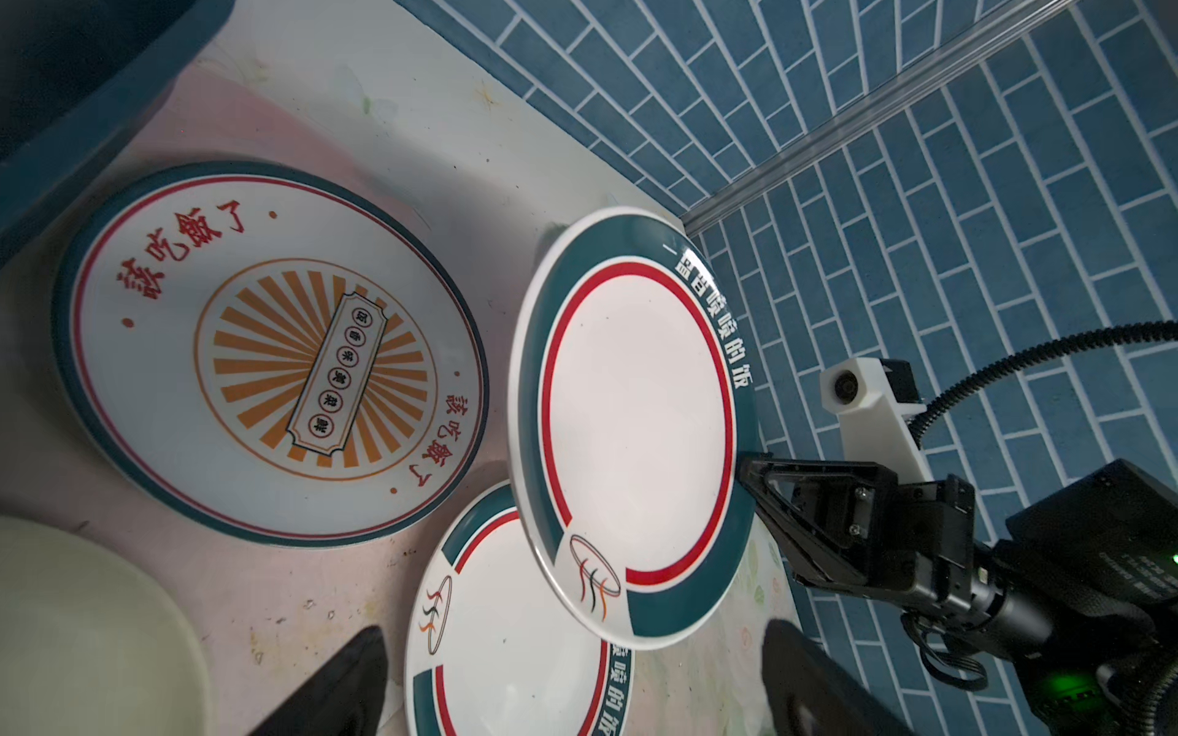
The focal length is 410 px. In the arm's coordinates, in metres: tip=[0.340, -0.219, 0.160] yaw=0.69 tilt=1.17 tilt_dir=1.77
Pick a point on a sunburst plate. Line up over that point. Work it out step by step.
Sunburst plate: pixel (267, 356)
Spot straight below the gripper: (315, 641)
Error right in the image ≈ -0.053 m
Error up in the image ≈ 0.111 m
Image right, in the arm's axes = (cos(yaw), sin(yaw)) = (cos(0.69), sin(0.69)) = (0.771, 0.637)
Image up, in the arm's axes = (-sin(yaw), cos(yaw)) = (-0.637, 0.771)
Move = error right × image right + error up × image up = -0.053 × (0.771, 0.637) + 0.111 × (-0.637, 0.771) = (-0.112, 0.052) m
Target = tip + move = (0.340, -0.219) + (-0.112, 0.052) = (0.228, -0.167) m
Distance to move = √((-0.112)² + 0.052²) = 0.123 m
Lined up before the move (within 0.02 m)? 0.123 ≥ 0.02, so no
